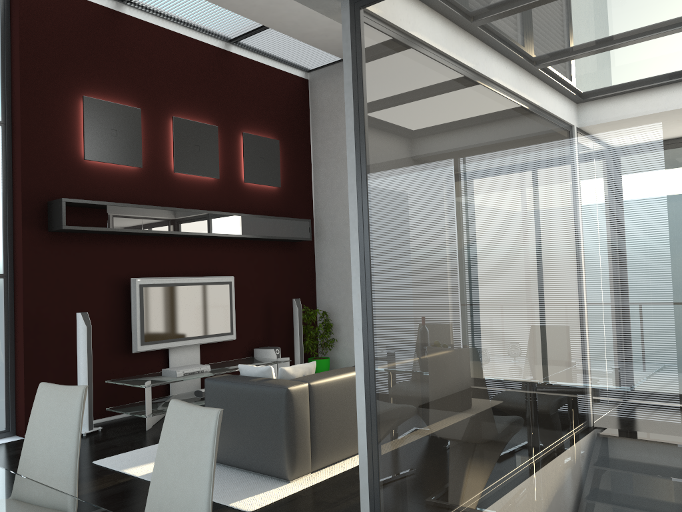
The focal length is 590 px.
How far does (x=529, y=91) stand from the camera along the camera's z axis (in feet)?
7.36

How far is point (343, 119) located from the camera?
28.4ft

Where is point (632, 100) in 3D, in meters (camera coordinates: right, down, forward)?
(0.99, -0.53, 2.02)

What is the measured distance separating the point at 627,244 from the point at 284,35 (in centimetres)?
668

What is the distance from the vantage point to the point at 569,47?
2151mm

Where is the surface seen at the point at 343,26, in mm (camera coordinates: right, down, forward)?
(11, -1094, 2815)

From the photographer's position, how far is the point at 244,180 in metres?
7.90

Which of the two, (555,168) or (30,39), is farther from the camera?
(30,39)

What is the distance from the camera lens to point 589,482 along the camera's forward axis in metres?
2.09

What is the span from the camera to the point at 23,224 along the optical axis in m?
5.72

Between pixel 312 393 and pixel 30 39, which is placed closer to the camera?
pixel 312 393

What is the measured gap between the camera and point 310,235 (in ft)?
27.8

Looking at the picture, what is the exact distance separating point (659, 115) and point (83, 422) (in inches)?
218

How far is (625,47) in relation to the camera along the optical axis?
2.03 meters

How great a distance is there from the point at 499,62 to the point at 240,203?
590 cm

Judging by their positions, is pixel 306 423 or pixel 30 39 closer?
pixel 306 423

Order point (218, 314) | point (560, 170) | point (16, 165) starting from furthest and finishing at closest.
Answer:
point (218, 314) → point (16, 165) → point (560, 170)

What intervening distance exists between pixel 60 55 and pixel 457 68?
5.15m

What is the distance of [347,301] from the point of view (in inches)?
338

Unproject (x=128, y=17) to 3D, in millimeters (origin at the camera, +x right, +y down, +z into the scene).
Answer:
(-2421, -2717, 6740)

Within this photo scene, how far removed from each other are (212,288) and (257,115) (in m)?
2.59

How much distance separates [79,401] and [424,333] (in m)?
1.49

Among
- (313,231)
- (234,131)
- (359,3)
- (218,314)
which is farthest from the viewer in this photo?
(313,231)
